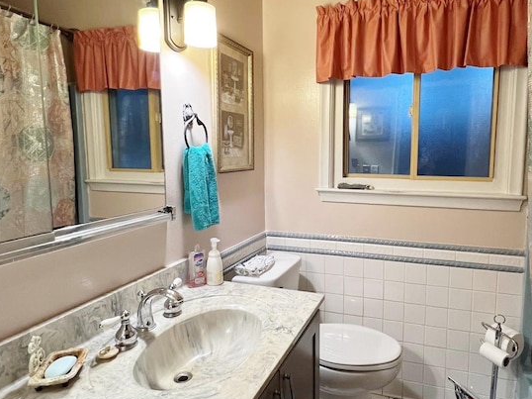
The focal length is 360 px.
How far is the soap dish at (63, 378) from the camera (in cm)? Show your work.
Endpoints: (28, 377), (84, 363)
Physical size ≈ 13.4 cm
Size in the image = √((84 - 28)² + (377 - 363)²) = 58 px
Depth = focal length · physical size / size in the image = 360 · 13.4 / 58 = 83.2 cm
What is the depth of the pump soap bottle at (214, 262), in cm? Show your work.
Endpoints: (215, 237), (214, 286)
Physical size ≈ 19.8 cm
Size in the image = √((215 - 214)² + (286 - 237)²) = 49 px
Depth = focal length · physical size / size in the image = 360 · 19.8 / 49 = 145.5 cm
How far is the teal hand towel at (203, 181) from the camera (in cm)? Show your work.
Endpoints: (197, 145), (202, 230)
Physical size ≈ 33.5 cm
Size in the image = √((202 - 197)² + (230 - 145)²) = 85 px
Depth = focal length · physical size / size in the image = 360 · 33.5 / 85 = 141.9 cm
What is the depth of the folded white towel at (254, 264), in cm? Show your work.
Endpoints: (236, 274), (273, 256)
Physical size ≈ 20.7 cm
Size in the image = √((273 - 236)² + (274 - 256)²) = 41 px
Depth = focal length · physical size / size in the image = 360 · 20.7 / 41 = 181.8 cm
